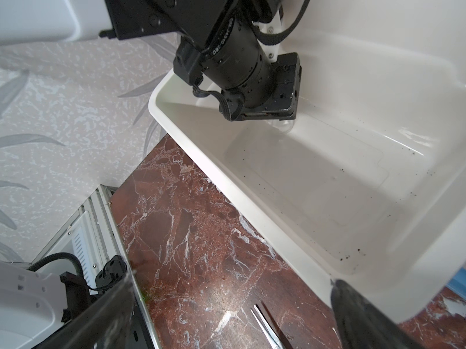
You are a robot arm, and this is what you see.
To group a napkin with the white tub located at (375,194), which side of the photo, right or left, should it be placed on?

right

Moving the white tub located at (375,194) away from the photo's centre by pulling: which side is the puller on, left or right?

right

